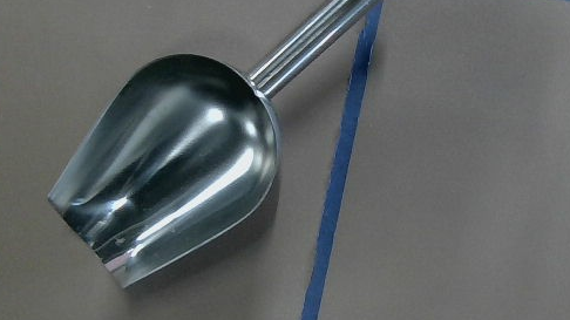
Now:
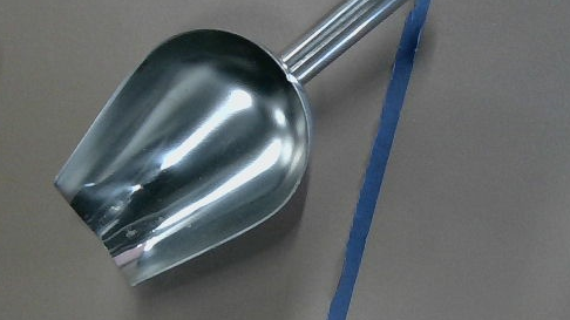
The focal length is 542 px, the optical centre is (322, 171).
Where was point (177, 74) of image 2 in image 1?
[156, 95]
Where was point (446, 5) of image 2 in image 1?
[393, 22]
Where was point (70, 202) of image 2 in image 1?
[63, 215]
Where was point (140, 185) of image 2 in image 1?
[126, 198]
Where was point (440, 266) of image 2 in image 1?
[401, 254]
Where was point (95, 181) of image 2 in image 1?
[85, 195]
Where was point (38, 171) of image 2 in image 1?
[30, 189]
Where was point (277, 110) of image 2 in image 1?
[248, 123]
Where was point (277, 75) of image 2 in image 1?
[246, 92]
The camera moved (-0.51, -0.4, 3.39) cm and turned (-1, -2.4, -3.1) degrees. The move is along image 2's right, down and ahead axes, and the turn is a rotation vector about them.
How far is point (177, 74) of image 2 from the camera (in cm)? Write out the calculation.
In image 1: (156, 95)
Lens distortion: small
Corrected for the turn = (156, 95) rotated by (1, 2.4, 3.1) degrees = (185, 78)
Disparity in x = 185 − 177 = 8 px, too small to triangulate
Depth by eye ≈ 26.4 cm
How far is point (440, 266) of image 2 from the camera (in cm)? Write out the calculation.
In image 1: (401, 254)
Lens distortion: small
Corrected for the turn = (401, 254) rotated by (1, 2.4, 3.1) degrees = (420, 250)
Disparity in x = 420 − 440 = -20 px
Pixels from centre = 420 − 322 = 98 px
Depth = (focal length × move right − pixels from centre × move ahead) / disparity = (542 × (-0.51) − 98 × 3.39) / (-20) = (-276.42 − 332.22) / (-20) = -608.64 / (-20) = 30.4 cm
